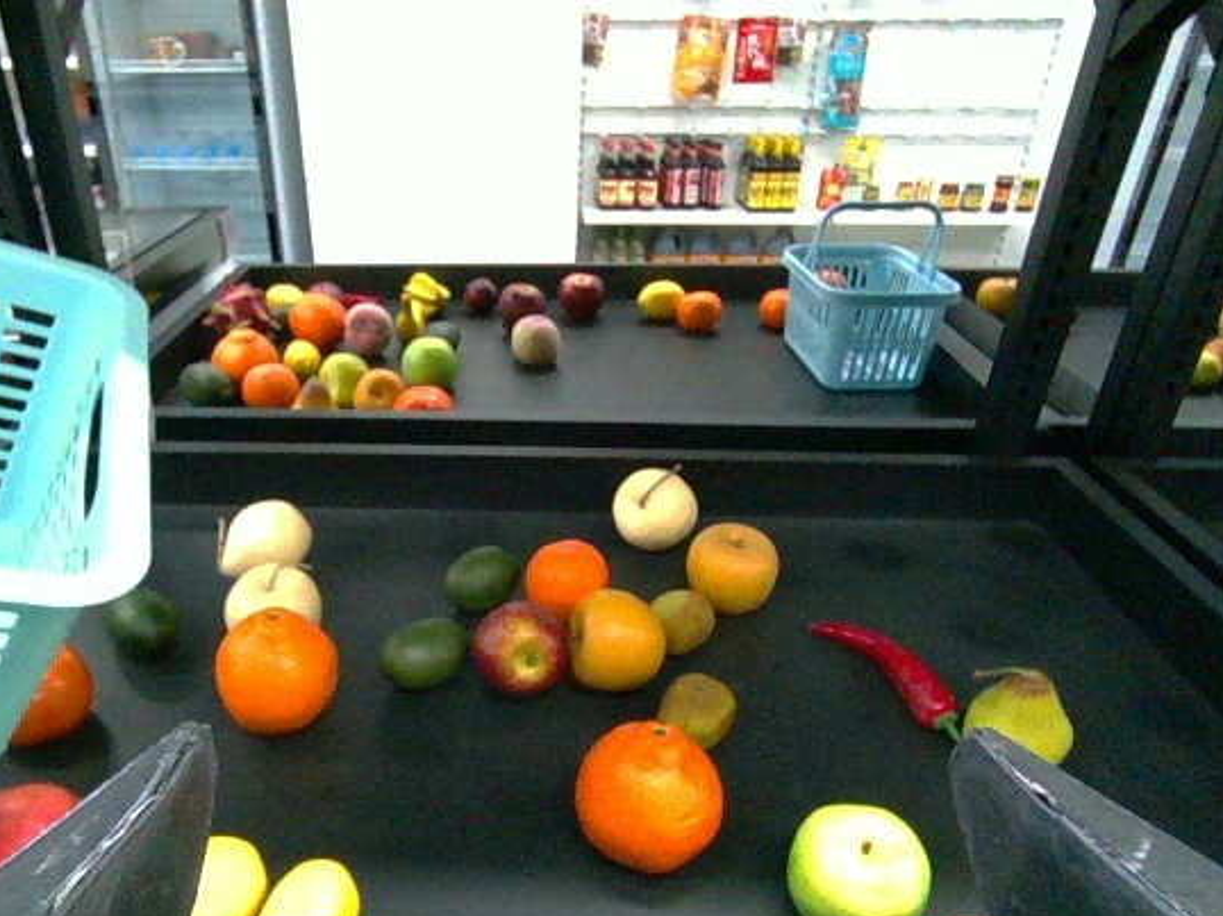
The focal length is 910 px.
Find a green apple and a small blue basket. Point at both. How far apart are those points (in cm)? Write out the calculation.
Green apple: pixel (862, 873), depth ≈ 53.6 cm
Small blue basket: pixel (871, 310), depth ≈ 144.8 cm
Difference in the image plane ≈ 69.7 cm
Depth difference = 144.8 − 53.6 = 91.2 cm
Distance = √(difference in the image plane² + depth difference²) = √(69.7² + 91.2²) = 114.8 cm
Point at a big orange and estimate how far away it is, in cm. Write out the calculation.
Pixel: (653, 796)
Opposite edges: (594, 744), (702, 852)
Span in pixels = √((702 − 594)² + (852 − 744)²) = 153 px
Physical span ≈ 9.7 cm
Distance from the camera = focal length × physical span / span in pixels = 910 × 9.7 / 153 = 57.7 cm
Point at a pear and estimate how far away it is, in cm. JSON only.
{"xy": [1017, 712], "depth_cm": 66.3}
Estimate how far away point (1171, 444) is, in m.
1.14
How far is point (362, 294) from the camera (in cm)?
194.3
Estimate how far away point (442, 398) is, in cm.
126.2
